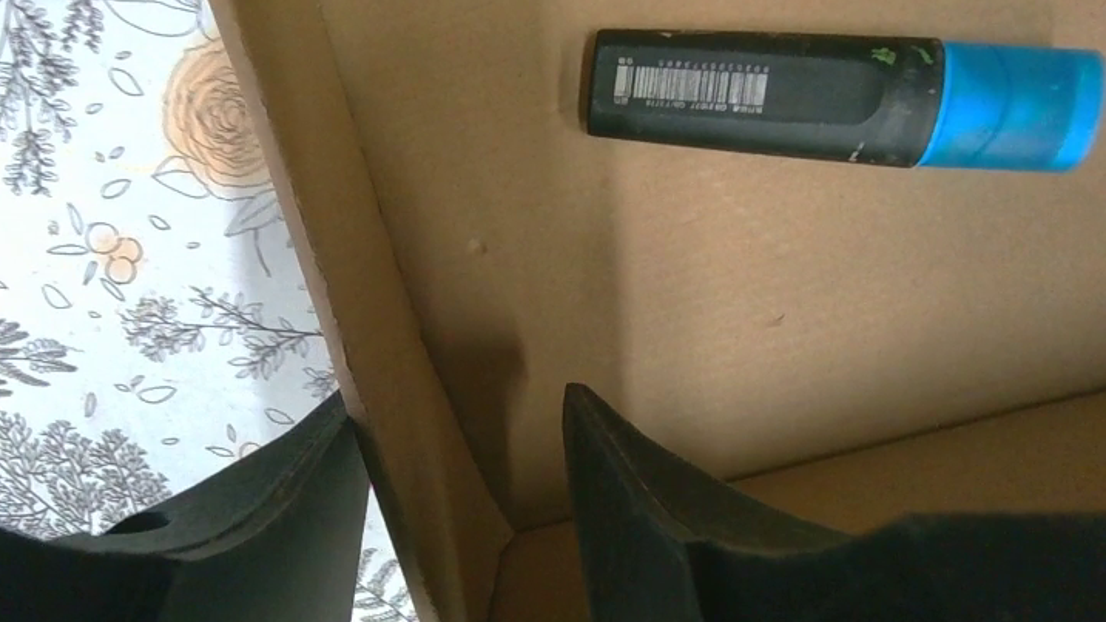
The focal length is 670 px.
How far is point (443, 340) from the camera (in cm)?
17.4
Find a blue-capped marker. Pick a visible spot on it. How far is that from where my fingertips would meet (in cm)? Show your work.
Where the fingertips would meet: at (473, 396), depth ≈ 14.9 cm
Blue-capped marker: at (846, 98), depth ≈ 14.1 cm
Forward = object depth - fingertip depth = 14.1 - 14.9 = -0.8 cm
Right of the fingertips ≈ 8.0 cm
Down from the fingertips ≈ -6.5 cm
Straight-line distance = √(forward² + right² + down²) = √((-0.8)² + 8.0² + (-6.5)²) = 10.3 cm
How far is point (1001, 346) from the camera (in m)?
0.164
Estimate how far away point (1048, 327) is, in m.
0.163
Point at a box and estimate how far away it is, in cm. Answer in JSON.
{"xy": [849, 324], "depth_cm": 16.7}
